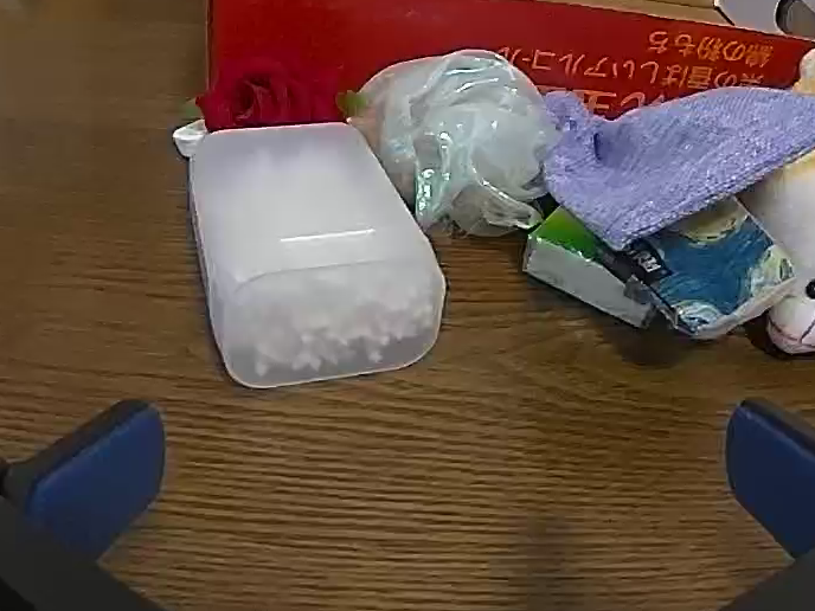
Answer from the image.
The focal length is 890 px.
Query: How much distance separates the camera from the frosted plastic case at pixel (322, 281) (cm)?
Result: Maybe 24.2 cm.
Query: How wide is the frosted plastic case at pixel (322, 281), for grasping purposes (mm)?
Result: Close to 66 mm.
